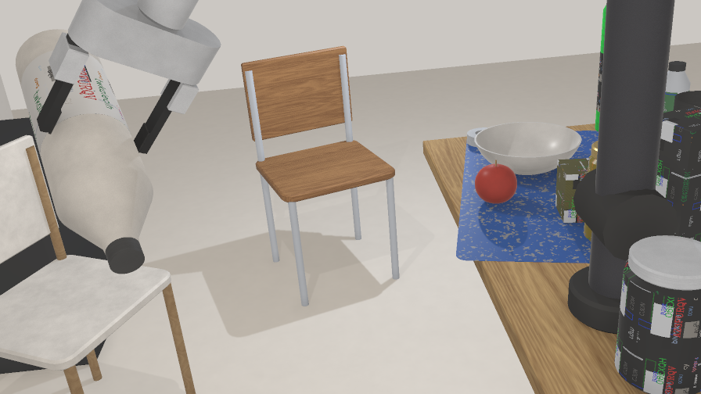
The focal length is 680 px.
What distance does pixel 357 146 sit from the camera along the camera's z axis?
2733 mm

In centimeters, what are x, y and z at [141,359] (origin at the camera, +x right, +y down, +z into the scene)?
(-71.9, 55.8, 232.2)

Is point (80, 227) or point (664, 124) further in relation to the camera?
point (664, 124)

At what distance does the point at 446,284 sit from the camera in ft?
8.51

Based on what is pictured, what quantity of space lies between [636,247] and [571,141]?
1.895 feet

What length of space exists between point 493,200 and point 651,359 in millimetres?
447

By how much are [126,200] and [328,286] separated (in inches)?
81.87

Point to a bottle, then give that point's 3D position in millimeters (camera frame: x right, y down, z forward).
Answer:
(88,155), at (-236, -37, 610)

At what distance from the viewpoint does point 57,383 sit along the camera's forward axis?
224.0 cm

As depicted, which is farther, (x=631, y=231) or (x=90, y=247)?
(x=90, y=247)

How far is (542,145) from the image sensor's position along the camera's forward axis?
1245 millimetres

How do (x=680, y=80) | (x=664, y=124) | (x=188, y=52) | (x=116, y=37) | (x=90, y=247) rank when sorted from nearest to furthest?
(x=116, y=37) < (x=188, y=52) < (x=664, y=124) < (x=680, y=80) < (x=90, y=247)

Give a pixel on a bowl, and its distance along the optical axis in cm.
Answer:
(527, 145), 125.6 cm

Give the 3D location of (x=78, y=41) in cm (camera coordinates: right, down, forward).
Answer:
(-23.3, -13.3, 57.9)

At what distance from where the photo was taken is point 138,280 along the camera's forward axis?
74.61 inches

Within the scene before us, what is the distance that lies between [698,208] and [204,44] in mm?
571

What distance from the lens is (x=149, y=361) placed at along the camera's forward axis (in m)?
2.31

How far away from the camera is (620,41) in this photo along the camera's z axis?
64.6 centimetres

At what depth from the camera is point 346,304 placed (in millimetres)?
2524
